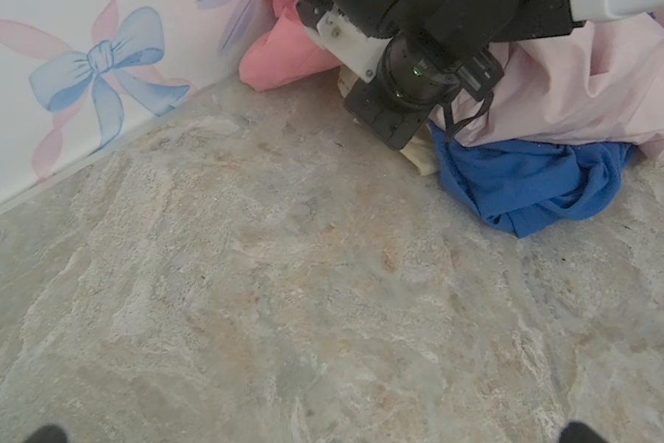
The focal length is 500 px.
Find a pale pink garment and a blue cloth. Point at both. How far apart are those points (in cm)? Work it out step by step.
Pale pink garment: at (588, 86), depth ≈ 40.5 cm
Blue cloth: at (529, 185), depth ≈ 43.3 cm
Difference in the image plane ≈ 8.4 cm
Depth difference = 43.3 − 40.5 = 2.8 cm
Straight-line distance = √(difference in the image plane² + depth difference²) = √(8.4² + 2.8²) = 8.9 cm
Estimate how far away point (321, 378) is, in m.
0.364
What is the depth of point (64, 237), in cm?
44.3
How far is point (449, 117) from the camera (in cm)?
43.7
